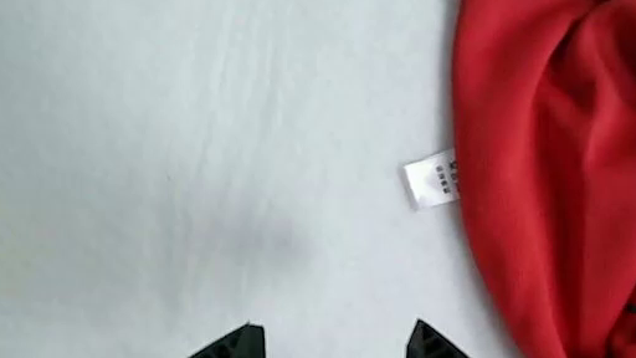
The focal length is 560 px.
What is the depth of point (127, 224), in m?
0.178
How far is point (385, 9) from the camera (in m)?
0.181
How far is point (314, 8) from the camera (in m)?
0.181
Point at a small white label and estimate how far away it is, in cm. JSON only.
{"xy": [434, 179], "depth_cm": 17.8}
